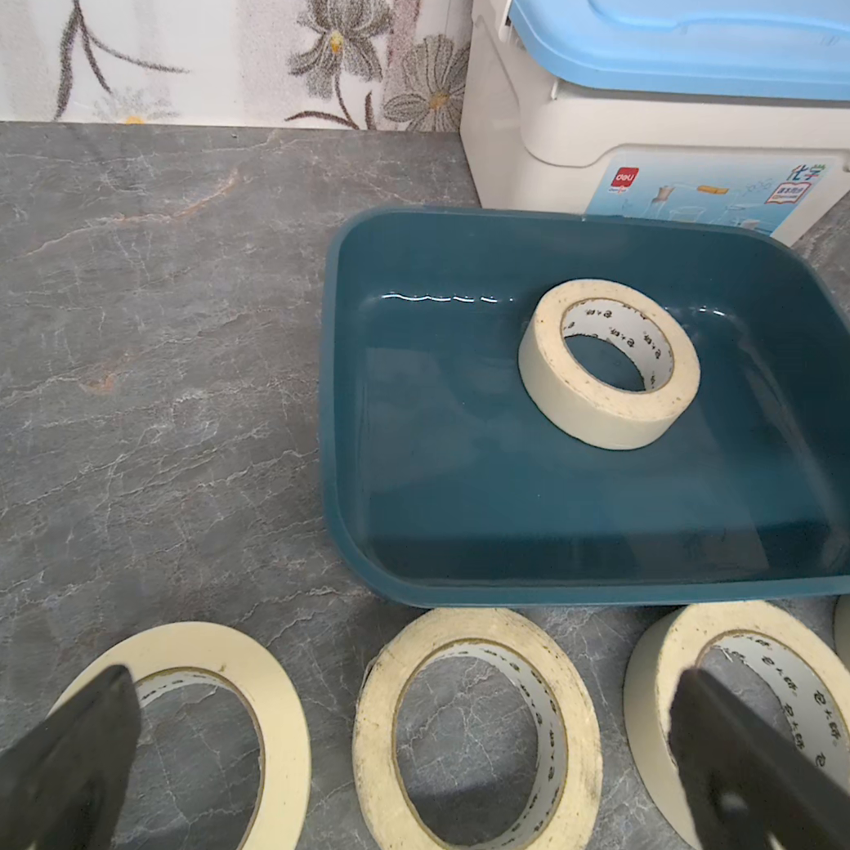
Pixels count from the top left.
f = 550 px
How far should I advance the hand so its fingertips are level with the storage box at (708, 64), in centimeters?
28.9 cm.
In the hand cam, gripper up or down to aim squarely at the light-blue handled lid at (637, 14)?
Up.
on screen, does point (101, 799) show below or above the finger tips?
Below.
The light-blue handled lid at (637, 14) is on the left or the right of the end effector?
Right.
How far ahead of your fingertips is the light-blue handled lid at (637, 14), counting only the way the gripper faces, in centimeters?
31.8 cm.
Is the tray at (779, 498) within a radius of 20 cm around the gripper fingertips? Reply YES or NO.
NO.
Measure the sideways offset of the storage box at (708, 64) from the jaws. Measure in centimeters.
Right by 17.5 cm.
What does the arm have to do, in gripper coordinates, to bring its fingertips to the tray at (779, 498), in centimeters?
Right by 25.7 cm / down by 14.0 cm / forward by 23.4 cm.
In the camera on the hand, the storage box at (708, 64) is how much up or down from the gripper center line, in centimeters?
Up by 10.1 cm.
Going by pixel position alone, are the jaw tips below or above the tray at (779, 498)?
Below.
